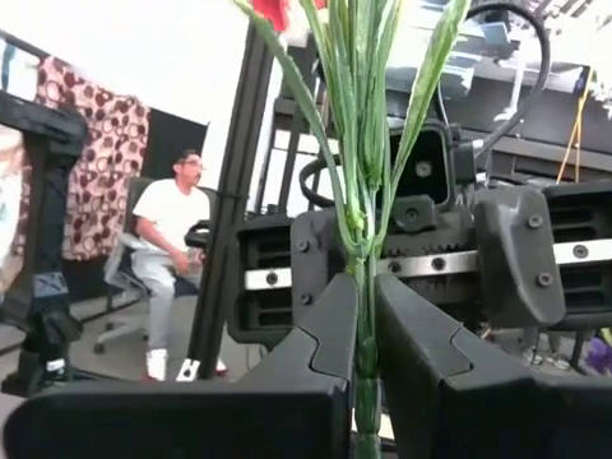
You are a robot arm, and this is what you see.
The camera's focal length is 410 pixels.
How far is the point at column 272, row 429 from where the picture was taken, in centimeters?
3.5 centimeters
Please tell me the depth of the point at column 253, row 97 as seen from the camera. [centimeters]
57.4 centimeters
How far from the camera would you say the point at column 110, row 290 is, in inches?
149.5 inches
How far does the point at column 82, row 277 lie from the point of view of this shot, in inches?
138.4 inches
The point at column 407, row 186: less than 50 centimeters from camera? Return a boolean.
true
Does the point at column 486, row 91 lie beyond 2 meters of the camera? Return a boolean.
true
